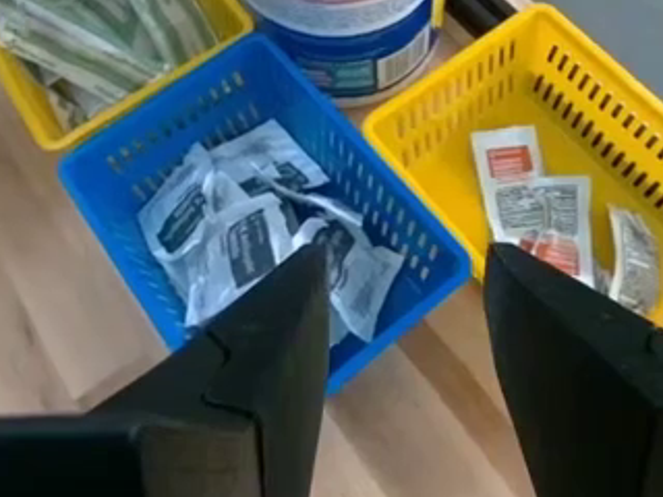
Swinging the camera right or left would put the yellow bin at (531, 77) farther from the centre of view. Which is it?
Options: left | right
=> left
If only the left half of the picture were kept, would the part of the yellow bin at (531, 77) be cropped out?
Options: no | yes
=> yes
